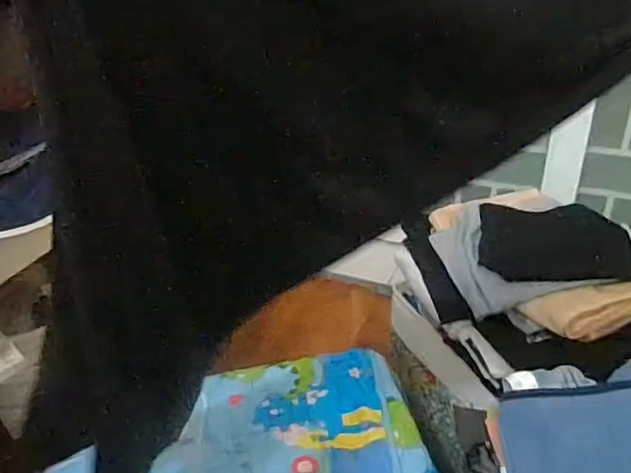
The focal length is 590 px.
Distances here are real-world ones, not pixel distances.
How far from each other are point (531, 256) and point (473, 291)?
0.374ft

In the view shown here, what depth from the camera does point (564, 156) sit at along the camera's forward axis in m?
1.50

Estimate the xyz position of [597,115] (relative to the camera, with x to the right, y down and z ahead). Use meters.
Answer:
(0.664, -0.285, 1.443)

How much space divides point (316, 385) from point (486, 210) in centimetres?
43.0

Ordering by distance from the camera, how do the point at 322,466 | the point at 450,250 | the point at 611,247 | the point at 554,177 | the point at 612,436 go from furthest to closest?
1. the point at 554,177
2. the point at 450,250
3. the point at 611,247
4. the point at 322,466
5. the point at 612,436

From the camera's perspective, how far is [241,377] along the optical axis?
0.93 m

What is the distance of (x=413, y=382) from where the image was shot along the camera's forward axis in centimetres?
113.3

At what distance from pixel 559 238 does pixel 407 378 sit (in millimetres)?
387

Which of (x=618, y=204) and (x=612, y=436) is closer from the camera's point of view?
(x=612, y=436)

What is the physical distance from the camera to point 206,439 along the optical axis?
0.83 metres

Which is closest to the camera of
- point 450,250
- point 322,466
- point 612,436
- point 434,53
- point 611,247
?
point 434,53

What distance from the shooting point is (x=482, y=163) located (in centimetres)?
34.4

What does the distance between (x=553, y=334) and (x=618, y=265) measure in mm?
153

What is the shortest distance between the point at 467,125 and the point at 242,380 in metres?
0.67

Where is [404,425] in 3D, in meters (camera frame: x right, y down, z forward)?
(0.128, 0.274, 0.868)

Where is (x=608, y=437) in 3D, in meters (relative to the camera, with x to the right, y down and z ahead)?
(0.303, 0.208, 0.632)

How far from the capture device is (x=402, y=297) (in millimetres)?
1179

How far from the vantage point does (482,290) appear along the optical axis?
94.9 centimetres

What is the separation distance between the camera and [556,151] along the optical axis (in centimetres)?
150.1

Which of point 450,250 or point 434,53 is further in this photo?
point 450,250

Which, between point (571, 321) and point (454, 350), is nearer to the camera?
point (571, 321)

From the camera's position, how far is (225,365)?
57.18 inches

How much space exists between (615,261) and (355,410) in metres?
0.45
